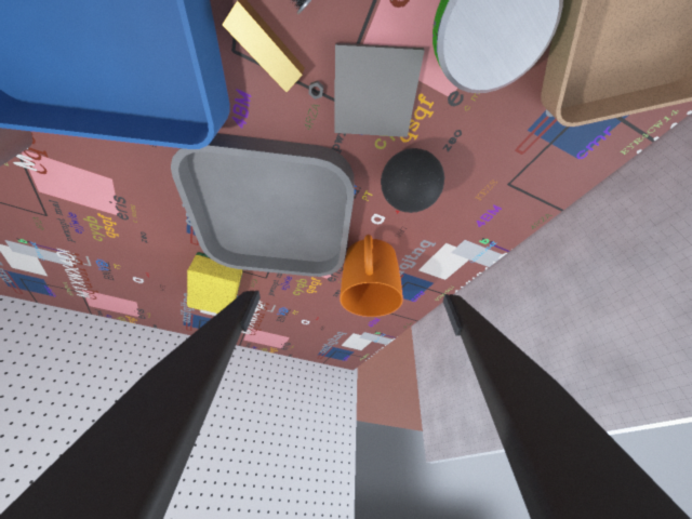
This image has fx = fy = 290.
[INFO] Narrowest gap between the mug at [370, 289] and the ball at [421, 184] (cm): 5.8
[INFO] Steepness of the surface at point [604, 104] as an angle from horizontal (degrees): 89
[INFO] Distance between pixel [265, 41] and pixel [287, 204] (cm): 18.1
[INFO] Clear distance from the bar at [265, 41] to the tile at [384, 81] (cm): 2.8
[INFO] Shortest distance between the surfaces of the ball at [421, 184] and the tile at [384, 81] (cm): 1.2
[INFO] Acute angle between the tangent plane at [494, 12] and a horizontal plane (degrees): 0
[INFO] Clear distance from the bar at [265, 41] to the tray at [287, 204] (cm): 5.7
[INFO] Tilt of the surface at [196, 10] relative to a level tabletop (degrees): 90
